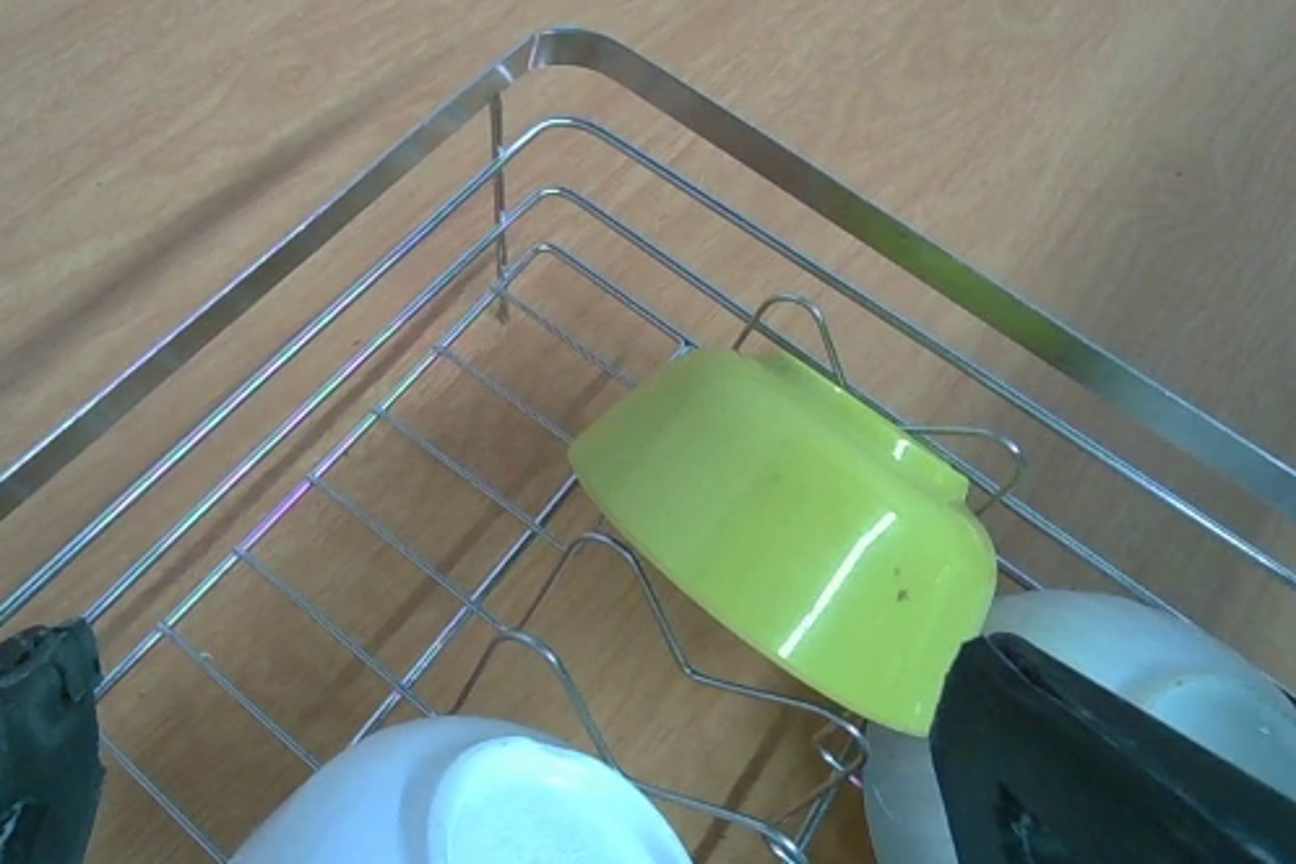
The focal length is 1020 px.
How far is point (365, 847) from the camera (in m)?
0.186
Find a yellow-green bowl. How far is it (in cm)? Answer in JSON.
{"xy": [795, 532], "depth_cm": 21.5}
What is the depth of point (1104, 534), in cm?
35.8
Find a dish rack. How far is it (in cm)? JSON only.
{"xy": [563, 42], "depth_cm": 29.3}
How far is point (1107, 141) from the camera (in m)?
0.459
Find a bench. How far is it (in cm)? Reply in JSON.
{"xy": [79, 50], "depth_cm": 41.7}
